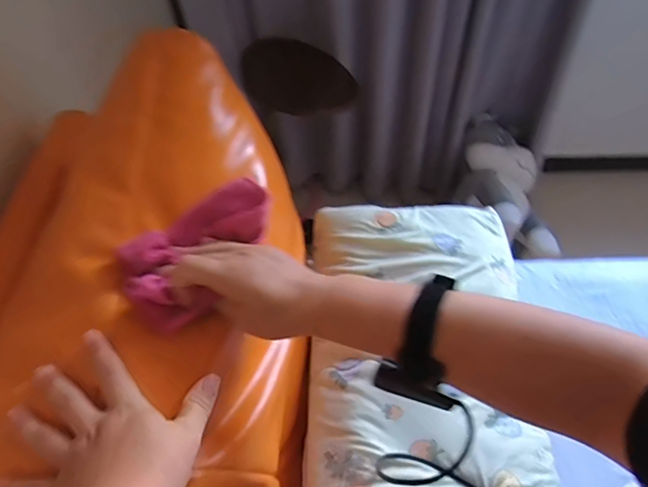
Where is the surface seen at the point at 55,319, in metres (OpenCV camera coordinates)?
(-0.220, 0.062, 0.396)

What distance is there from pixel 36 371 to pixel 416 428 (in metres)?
0.372

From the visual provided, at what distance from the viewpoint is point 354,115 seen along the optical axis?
5.421ft

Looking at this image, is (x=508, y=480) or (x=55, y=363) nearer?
(x=55, y=363)

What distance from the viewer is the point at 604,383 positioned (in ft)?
0.986

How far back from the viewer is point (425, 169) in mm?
1802

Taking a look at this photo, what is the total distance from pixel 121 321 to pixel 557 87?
5.185ft

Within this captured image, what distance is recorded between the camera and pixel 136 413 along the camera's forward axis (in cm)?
31.9

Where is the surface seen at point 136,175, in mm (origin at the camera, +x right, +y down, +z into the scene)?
(-180, -65, 462)

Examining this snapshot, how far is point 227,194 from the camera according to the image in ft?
1.502

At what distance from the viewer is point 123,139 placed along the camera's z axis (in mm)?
478

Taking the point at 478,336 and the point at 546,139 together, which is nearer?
the point at 478,336

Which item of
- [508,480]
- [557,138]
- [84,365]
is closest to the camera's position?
[84,365]

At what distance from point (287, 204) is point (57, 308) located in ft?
0.960

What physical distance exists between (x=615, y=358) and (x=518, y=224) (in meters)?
1.178

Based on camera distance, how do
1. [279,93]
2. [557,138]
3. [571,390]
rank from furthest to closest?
[557,138]
[279,93]
[571,390]

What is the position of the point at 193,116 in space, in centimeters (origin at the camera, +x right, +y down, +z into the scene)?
(-13.8, -13.4, 50.9)

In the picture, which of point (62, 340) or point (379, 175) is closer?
point (62, 340)

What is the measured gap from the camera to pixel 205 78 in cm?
53.7

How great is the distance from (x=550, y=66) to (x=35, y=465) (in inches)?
64.03

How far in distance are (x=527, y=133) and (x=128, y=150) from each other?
63.46 inches

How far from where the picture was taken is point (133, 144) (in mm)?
472

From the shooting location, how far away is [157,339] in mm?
387
